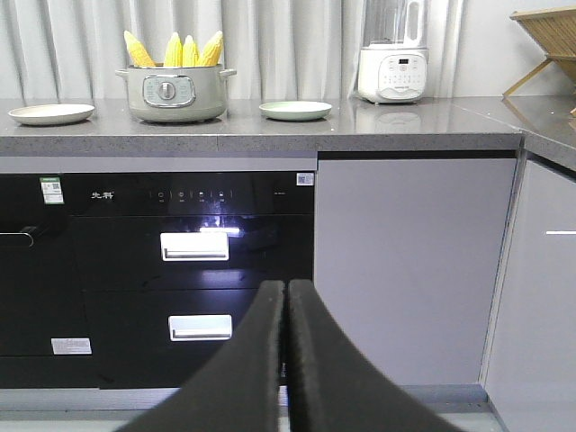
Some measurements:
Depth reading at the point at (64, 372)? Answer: The depth is 48.7 inches.
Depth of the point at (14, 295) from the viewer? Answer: It's roughly 45.0 inches from the lens.
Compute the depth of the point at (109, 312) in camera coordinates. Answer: Roughly 46.2 inches.
